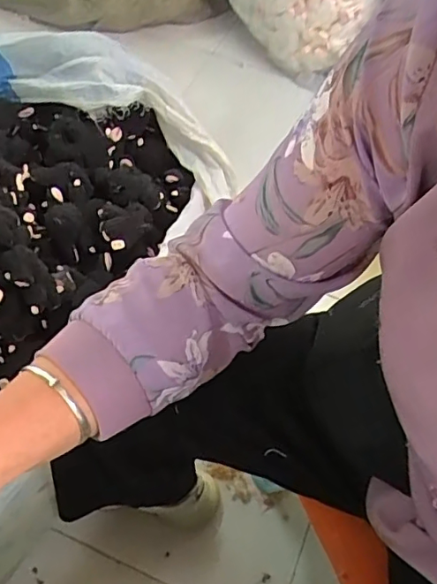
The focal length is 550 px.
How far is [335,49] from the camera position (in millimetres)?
1317

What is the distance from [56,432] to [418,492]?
27.2 cm

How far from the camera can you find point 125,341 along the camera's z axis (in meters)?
0.372

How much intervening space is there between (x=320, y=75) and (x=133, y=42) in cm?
45.4

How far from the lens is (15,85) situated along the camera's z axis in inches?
41.12

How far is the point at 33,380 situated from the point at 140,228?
654mm

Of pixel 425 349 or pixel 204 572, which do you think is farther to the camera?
pixel 204 572

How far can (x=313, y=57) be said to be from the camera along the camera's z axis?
4.418ft

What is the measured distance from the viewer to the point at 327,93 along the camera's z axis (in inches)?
12.72

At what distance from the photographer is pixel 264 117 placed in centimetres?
141.1

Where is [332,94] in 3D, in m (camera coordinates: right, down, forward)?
(0.064, -0.110, 0.321)

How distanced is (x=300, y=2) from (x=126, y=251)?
747 mm

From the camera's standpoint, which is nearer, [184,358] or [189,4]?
[184,358]

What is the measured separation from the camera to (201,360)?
409 millimetres

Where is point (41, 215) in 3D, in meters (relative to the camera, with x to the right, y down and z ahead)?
(-0.330, -0.142, 1.030)

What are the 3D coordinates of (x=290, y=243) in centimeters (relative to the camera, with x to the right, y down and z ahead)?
(4.6, -3.1, 36.0)

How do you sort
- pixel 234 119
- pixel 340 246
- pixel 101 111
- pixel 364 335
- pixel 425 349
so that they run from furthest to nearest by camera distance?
pixel 234 119
pixel 101 111
pixel 364 335
pixel 340 246
pixel 425 349

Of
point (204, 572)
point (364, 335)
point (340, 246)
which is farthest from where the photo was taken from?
point (204, 572)

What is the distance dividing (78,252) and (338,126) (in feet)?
2.427

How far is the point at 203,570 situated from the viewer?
0.799 meters

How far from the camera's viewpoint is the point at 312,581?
80.7 centimetres

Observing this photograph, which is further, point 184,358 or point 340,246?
point 184,358

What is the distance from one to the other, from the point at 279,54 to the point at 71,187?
0.681m
